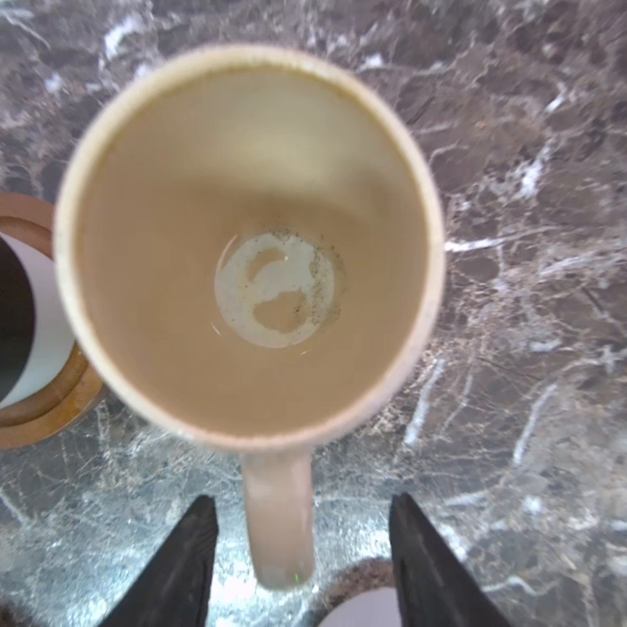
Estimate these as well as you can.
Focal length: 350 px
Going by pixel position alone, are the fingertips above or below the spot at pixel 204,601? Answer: Above
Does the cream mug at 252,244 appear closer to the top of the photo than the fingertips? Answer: Yes
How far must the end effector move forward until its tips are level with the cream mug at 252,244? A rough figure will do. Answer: 4 in
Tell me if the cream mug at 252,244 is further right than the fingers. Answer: No
